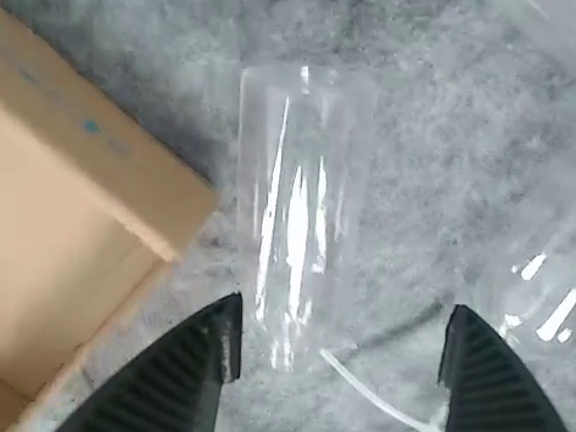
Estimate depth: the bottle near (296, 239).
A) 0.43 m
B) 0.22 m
B)
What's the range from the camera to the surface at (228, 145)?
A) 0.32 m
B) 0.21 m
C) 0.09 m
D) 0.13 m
B)
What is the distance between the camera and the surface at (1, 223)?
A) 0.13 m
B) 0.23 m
B)
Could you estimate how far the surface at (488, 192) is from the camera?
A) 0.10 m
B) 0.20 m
B)
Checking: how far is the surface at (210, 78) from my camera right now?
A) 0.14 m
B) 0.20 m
B)
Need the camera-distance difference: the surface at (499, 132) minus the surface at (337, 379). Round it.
-0.05 m
